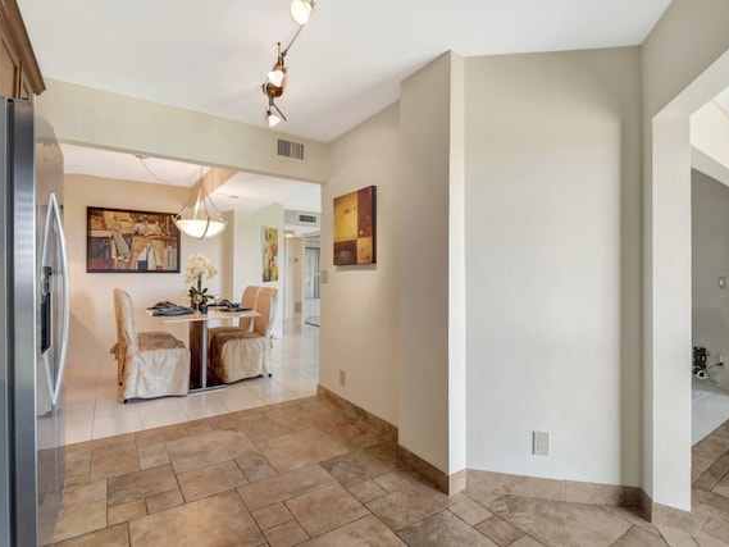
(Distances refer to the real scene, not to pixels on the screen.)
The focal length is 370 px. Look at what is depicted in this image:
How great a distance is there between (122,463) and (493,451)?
7.84 feet

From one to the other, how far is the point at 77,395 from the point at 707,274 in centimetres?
695

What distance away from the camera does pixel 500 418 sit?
216 centimetres

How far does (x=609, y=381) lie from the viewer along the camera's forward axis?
2029 millimetres

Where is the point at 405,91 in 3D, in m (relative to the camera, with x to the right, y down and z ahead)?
(0.27, -1.21, 2.46)

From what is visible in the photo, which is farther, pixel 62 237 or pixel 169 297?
pixel 169 297

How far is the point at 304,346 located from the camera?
6228 millimetres

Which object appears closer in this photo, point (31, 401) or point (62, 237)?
point (31, 401)

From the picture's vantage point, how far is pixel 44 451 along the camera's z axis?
1399 mm

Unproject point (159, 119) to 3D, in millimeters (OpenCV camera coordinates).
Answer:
(-1523, -1144, 2790)

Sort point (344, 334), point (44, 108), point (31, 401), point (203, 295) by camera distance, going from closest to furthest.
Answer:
point (31, 401)
point (44, 108)
point (344, 334)
point (203, 295)

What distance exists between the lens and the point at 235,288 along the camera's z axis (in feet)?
21.0

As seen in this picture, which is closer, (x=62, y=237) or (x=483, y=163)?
(x=62, y=237)

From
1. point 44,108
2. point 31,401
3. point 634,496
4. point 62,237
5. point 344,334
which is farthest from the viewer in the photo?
point 344,334

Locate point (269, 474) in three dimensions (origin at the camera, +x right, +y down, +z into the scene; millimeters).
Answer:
(-590, 1254, 2327)

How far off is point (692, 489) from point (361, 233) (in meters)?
2.69

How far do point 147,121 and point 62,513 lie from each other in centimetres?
249

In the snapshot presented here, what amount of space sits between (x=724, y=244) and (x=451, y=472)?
423cm

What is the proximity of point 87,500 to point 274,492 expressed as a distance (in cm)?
101

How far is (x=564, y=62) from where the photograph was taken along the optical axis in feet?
6.89

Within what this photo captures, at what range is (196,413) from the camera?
3337mm

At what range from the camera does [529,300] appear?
83.3 inches

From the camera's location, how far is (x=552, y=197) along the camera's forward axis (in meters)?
2.09
